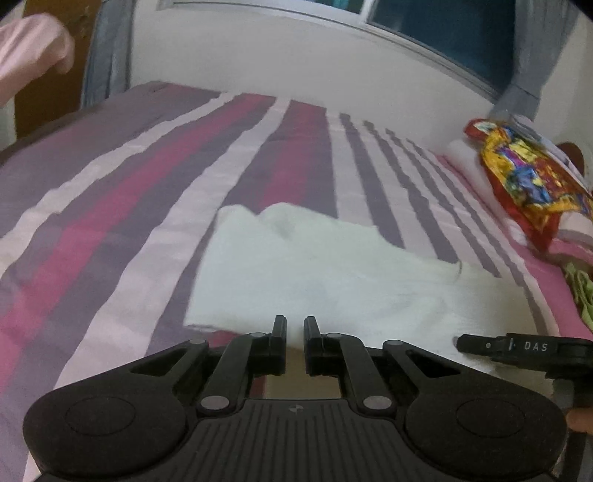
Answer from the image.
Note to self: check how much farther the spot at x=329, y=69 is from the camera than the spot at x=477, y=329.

0.659 metres

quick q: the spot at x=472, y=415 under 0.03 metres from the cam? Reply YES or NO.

NO

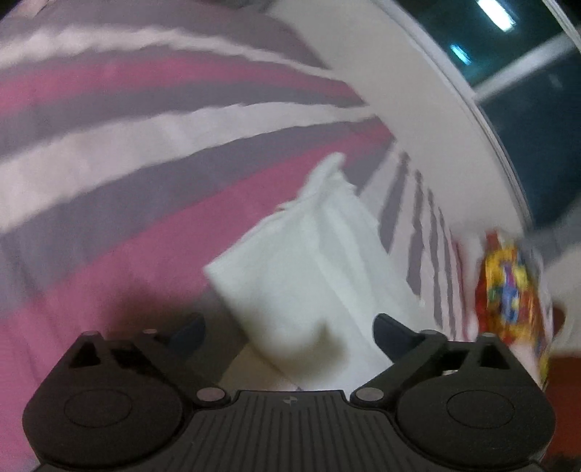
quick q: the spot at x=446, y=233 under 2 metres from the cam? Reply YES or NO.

YES

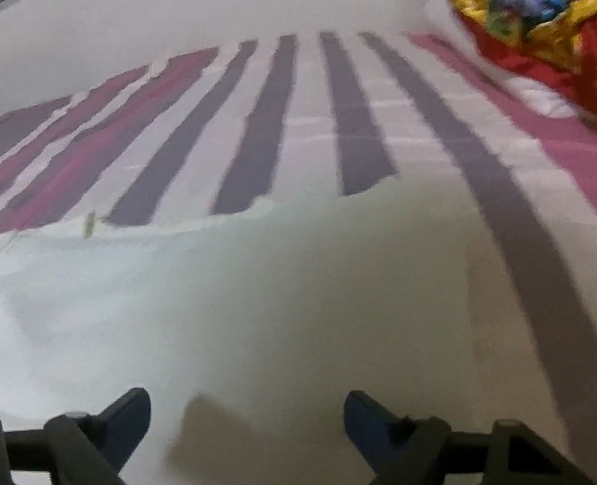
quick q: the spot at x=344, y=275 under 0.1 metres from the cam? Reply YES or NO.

NO

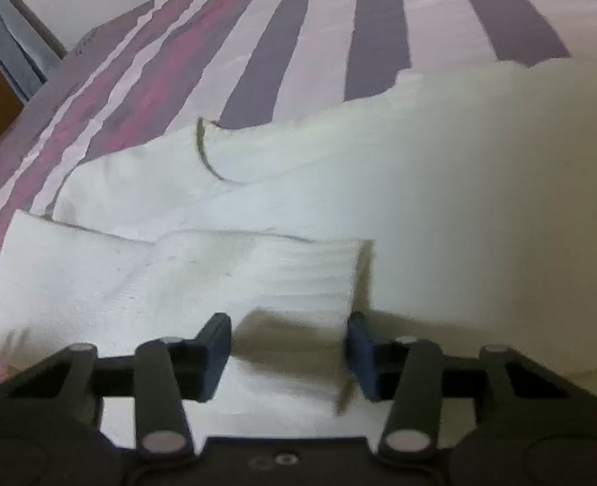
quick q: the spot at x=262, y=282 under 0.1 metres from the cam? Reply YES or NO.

NO

